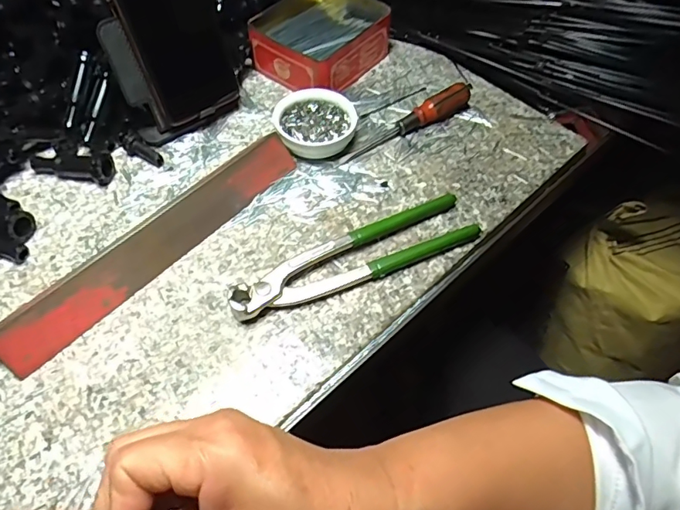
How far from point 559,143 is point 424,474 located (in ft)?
1.197

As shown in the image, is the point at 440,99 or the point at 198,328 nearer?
the point at 198,328

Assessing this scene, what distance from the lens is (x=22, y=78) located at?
0.437 meters

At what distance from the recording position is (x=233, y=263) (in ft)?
1.268

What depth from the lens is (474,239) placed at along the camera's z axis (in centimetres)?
40.5

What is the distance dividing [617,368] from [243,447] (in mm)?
690

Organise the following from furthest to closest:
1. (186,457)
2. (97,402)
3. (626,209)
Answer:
(626,209)
(97,402)
(186,457)

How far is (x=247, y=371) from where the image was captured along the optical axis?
0.338 m

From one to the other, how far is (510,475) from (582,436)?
0.046 meters

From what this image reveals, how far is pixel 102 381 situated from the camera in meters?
0.331

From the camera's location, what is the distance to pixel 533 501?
0.771 feet

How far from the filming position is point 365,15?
1.787 feet

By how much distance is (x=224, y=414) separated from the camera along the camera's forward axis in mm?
206

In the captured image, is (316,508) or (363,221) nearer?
(316,508)

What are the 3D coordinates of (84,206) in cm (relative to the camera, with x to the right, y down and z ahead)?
(-21.1, -4.0, 41.6)

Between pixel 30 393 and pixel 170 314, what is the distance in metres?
0.098

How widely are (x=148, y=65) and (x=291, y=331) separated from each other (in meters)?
0.254

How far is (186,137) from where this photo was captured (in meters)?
0.466

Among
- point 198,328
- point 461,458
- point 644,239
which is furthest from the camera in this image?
point 644,239

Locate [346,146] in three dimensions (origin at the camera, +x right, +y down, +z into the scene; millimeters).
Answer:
(6, -97, 451)

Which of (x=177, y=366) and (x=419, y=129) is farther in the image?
(x=419, y=129)

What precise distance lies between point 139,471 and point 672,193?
77.6 cm

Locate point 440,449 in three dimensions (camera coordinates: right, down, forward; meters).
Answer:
(0.047, 0.090, 0.232)
